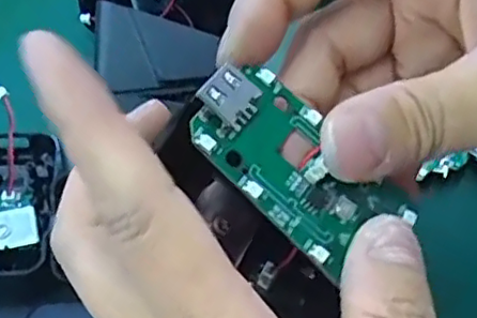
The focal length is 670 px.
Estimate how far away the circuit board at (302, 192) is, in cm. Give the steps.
Edges: (205, 83), (356, 232)
Real size: about 5.2 cm
Apparent size = sqrt((356 - 205)^2 + (232 - 83)^2) = 212 px
Depth = focal length * real size / apparent size = 670 * 5.2 / 212 = 16.4 cm
